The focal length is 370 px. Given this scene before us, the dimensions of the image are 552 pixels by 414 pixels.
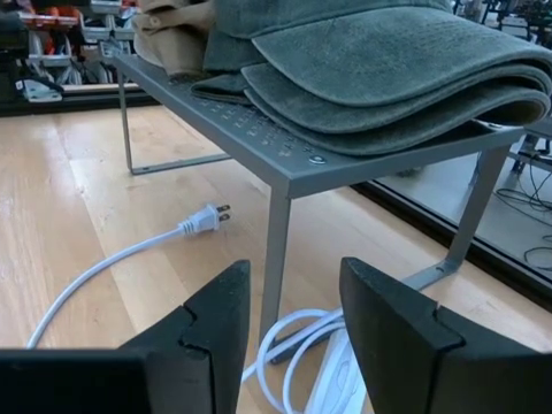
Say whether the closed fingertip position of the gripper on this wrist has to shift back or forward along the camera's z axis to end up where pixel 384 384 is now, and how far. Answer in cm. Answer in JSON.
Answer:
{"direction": "back", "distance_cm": 3.1}

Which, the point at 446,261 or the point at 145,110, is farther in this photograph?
the point at 145,110

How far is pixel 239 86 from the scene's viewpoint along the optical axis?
0.867ft

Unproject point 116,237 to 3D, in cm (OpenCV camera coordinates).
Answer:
(-15.0, 2.9, 34.2)

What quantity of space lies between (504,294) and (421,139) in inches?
8.25

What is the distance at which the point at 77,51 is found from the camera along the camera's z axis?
2.514m

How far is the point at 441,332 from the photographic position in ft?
0.210

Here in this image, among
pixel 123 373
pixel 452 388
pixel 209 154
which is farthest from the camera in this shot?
pixel 209 154

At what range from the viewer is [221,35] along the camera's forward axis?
0.269 meters

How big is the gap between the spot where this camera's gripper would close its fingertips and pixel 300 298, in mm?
200

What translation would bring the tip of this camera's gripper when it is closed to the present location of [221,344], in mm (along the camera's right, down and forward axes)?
(-15, 4, -46)

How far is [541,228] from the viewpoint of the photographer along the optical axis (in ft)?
7.102

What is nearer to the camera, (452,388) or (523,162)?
(452,388)

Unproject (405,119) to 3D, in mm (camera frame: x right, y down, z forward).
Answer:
(72, -49, 211)

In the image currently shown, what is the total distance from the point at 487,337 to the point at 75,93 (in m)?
0.785

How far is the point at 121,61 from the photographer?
37.3 centimetres

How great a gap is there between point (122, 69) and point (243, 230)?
0.679 ft

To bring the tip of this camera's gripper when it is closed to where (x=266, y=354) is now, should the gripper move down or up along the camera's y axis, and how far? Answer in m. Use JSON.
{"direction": "down", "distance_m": 0.065}

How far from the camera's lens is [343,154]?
20.6 centimetres

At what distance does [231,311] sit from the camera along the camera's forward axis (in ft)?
0.235

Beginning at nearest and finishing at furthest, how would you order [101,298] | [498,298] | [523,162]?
[101,298] < [498,298] < [523,162]

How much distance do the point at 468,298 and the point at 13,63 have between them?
711 mm

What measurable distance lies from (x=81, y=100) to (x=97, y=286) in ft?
1.627

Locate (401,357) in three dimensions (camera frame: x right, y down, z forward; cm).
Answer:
(2.4, 2.8, 7.1)

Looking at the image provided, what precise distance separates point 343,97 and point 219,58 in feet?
0.384

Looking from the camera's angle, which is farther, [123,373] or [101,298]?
[101,298]

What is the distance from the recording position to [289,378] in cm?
21.2
